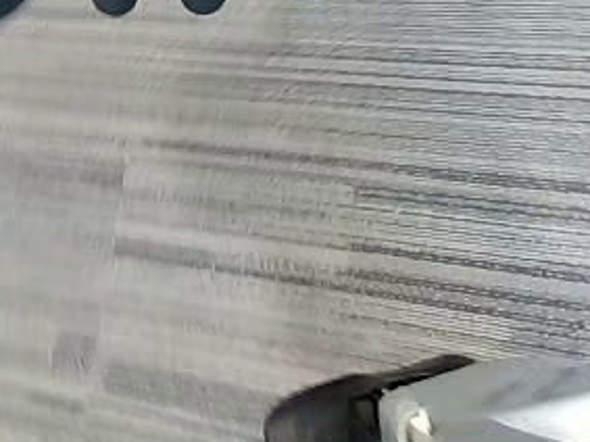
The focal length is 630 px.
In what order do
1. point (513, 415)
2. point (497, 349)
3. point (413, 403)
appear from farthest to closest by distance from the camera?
point (497, 349) → point (413, 403) → point (513, 415)

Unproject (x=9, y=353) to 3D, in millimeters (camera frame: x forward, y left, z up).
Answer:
(589, 277, -131)

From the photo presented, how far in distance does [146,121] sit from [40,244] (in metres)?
0.163

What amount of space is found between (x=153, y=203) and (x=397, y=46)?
0.867 ft

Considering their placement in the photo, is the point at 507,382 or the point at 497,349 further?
the point at 497,349

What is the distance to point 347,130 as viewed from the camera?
579mm

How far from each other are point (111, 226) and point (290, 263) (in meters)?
0.175

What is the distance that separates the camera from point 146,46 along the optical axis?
60.5cm

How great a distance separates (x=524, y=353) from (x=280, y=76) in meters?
0.304

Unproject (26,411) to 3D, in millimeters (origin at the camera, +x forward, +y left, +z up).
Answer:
(582, 255, -183)

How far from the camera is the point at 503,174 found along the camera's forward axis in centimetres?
56.7

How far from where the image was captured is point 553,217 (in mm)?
561

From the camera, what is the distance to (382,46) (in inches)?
22.90

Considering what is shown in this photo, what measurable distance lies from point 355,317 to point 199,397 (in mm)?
154

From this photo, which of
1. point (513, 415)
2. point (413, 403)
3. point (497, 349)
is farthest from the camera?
point (497, 349)

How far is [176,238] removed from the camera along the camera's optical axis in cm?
58.6

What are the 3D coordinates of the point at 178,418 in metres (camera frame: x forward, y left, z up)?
(0.569, 0.105, -0.175)

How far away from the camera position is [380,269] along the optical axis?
1.860ft

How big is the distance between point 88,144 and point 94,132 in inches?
0.56

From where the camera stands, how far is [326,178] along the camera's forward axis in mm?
578

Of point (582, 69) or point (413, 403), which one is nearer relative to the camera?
point (413, 403)

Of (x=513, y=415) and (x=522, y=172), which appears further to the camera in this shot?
(x=522, y=172)

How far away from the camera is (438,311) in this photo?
0.560m
